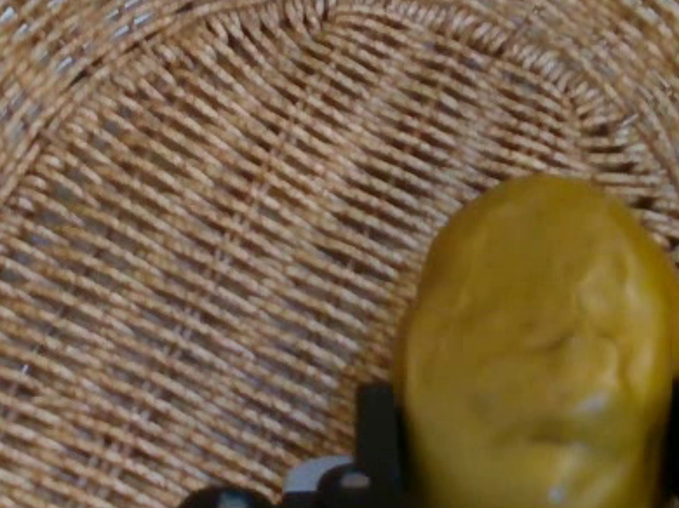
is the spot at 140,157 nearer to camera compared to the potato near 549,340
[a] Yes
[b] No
[b]
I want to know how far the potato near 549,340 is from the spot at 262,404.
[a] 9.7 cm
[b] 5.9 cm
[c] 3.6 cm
[a]
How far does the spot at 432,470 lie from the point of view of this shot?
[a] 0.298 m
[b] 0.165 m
[b]
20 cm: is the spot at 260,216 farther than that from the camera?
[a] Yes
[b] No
[a]
